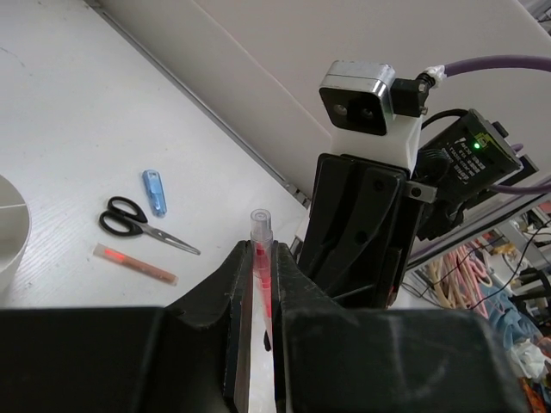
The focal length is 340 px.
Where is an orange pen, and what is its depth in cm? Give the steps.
Position in the image: (133, 266)
Edges: (94, 248), (177, 282)
Size in pixels = sqrt((177 - 94)**2 + (282 - 248)**2) = 90 px
True size ~ 11.8 cm
Depth = focal length * true size / size in pixels = 340 * 11.8 / 90 = 44.6 cm
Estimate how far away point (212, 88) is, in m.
0.807
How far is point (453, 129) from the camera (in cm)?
24.7
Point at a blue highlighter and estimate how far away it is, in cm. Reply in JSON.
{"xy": [153, 192], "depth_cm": 54.0}
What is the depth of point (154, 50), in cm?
80.4
